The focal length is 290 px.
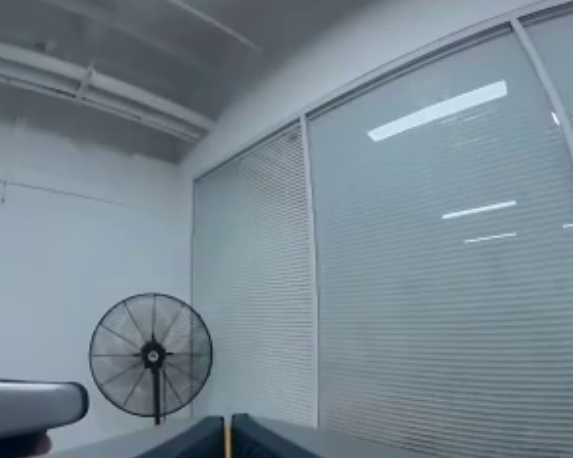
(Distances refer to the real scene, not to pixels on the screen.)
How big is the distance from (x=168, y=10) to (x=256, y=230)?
180.0cm

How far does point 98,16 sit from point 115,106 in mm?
728

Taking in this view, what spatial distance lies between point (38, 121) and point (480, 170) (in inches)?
99.25

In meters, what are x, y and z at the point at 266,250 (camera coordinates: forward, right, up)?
(1.610, -0.109, -0.115)

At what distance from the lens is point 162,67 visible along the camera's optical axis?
2.318 meters

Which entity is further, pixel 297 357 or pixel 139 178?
pixel 139 178

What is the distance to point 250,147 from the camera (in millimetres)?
1840

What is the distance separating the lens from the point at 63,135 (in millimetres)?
1726

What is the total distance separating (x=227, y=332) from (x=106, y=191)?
1.318m

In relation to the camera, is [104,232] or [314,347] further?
[104,232]

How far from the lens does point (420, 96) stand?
3.933ft

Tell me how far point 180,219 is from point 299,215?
1.160m

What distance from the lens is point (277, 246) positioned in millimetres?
1565

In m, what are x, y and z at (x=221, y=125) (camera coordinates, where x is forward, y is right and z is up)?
(2.102, -0.454, 0.764)

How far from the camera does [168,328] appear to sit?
164.4cm

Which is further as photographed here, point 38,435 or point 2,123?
point 2,123

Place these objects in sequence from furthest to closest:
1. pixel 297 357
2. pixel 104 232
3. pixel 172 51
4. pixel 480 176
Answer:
pixel 172 51 > pixel 104 232 > pixel 297 357 > pixel 480 176

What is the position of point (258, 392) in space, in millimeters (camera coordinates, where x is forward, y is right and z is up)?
(1446, -129, -884)

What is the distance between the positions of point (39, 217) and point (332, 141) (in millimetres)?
1799

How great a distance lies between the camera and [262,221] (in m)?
1.671

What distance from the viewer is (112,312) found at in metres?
1.464

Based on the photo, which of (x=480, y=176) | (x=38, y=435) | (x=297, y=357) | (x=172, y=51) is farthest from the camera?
(x=172, y=51)

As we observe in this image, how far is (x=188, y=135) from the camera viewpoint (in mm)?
2147
